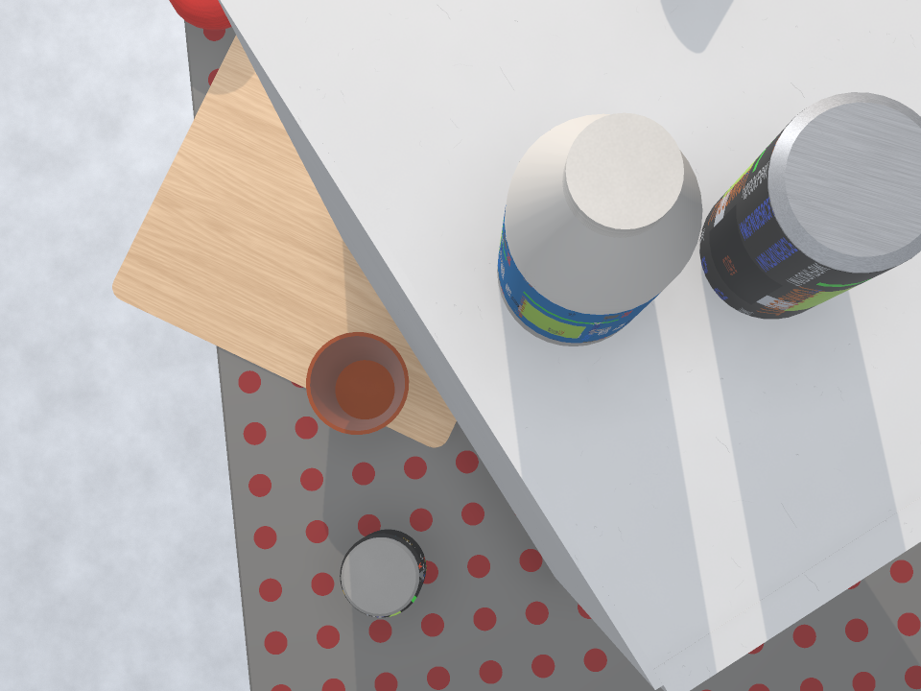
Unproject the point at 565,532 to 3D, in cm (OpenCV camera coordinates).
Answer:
(3.9, 6.9, 54.7)

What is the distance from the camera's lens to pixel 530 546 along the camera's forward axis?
3.795ft

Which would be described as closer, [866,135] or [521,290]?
[866,135]

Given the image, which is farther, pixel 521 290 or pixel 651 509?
pixel 651 509

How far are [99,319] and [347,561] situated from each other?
89.8 cm

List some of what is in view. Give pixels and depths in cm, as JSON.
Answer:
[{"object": "jar", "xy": [383, 573], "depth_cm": 104.3}, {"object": "can", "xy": [818, 208], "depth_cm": 42.2}]

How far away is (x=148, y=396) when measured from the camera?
6.009 ft

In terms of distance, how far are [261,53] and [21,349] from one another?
1.363 m

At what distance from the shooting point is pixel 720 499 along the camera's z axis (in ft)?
1.797

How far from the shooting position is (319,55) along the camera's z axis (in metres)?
0.563

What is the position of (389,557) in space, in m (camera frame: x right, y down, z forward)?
(-0.051, 0.150, 1.044)

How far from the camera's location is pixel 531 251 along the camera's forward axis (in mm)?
421

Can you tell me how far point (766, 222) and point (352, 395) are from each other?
0.749 meters

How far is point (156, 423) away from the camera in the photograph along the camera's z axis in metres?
1.829

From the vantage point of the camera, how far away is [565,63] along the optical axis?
0.562 metres

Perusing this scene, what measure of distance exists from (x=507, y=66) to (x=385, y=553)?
0.549m

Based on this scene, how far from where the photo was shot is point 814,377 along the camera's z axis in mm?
551

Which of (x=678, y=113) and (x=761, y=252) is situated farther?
(x=678, y=113)
